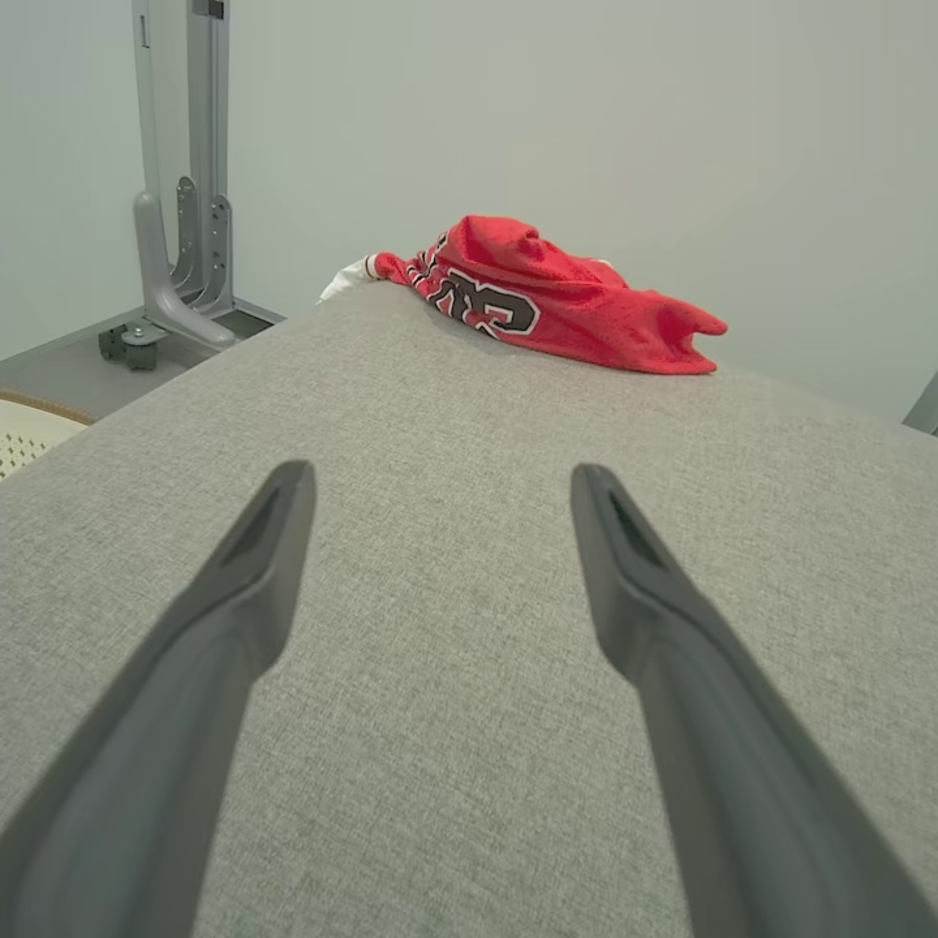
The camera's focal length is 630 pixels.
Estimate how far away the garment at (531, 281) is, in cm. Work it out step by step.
Real size ≈ 7.4 cm
Edges: (516, 346), (542, 236)
Size in the image = sqrt((542 - 516)^2 + (346 - 236)^2) = 113 px
Distance = focal length * real size / size in the image = 630 * 7.4 / 113 = 41.3 cm
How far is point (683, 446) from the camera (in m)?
0.343
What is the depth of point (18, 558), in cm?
24.1
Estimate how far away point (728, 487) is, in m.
0.318
